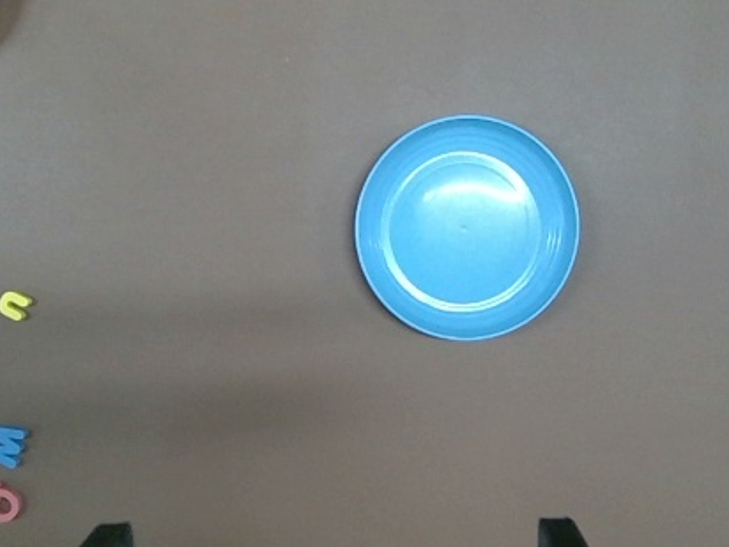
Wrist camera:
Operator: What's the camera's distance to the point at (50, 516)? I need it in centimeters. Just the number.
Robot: 66.0
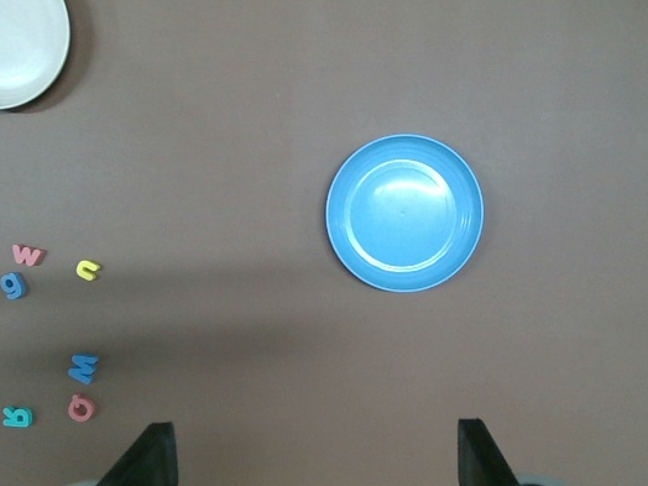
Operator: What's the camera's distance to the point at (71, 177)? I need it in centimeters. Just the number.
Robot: 63.8
